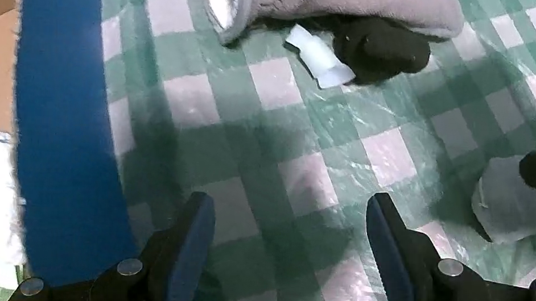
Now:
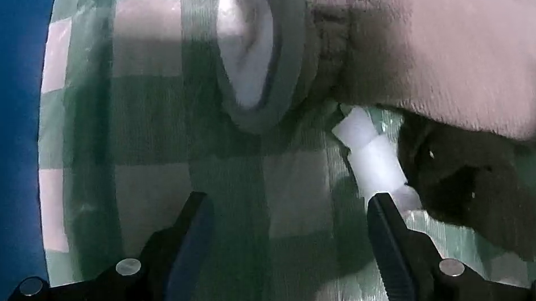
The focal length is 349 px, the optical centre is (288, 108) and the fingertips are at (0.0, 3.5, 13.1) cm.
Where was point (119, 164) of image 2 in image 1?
[165, 81]
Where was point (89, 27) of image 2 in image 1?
[131, 16]
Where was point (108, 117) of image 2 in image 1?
[155, 59]
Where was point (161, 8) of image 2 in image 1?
out of view
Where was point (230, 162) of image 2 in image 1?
[230, 70]
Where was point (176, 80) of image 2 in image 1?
[190, 32]
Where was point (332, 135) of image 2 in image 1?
[287, 45]
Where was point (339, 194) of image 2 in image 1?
[301, 81]
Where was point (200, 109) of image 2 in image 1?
[208, 45]
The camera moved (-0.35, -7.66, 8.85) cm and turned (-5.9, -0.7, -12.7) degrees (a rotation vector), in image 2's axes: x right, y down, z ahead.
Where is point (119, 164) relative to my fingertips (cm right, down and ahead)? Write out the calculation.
In image 1: (165, 81)
Lens distortion: large, but it has little effect on this depth
Corrected for the turn = (165, 81) rotated by (5.9, 0.7, 12.7) degrees = (181, 18)
Parallax in y = 18 − 164 = -146 px
Pixels from centre = 18 − 108 = -90 px
Depth = (focal length × move down − pixels from centre × move ahead) / parallax = (349 × (-7.66) − (-90) × 8.85) / (-146) = (-2673.34 − (-796.5)) / (-146) = -1876.84 / (-146) = 12.9 cm
Right of the camera ≈ -6.9 cm
Down from the camera ≈ 2.3 cm
Offset = (right, down, depth) − fingertips = (-6.9, 2.3, 12.9) − (0.0, 3.5, 13.1) = (-6.9, -1.2, -0.2) cm
Would closing now pinch that exact spot? no
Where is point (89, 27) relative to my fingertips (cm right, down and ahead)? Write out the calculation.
In image 1: (131, 16)
Lens distortion: too large to triangulate
Estimated depth ≈ 13.2 cm
Right of the camera ≈ -8.7 cm
Down from the camera ≈ -3.6 cm
Offset = (right, down, depth) − fingertips = (-8.7, -3.6, 13.2) − (0.0, 3.5, 13.1) = (-8.7, -7.1, 0.1) cm
Would closing now pinch that exact spot? no
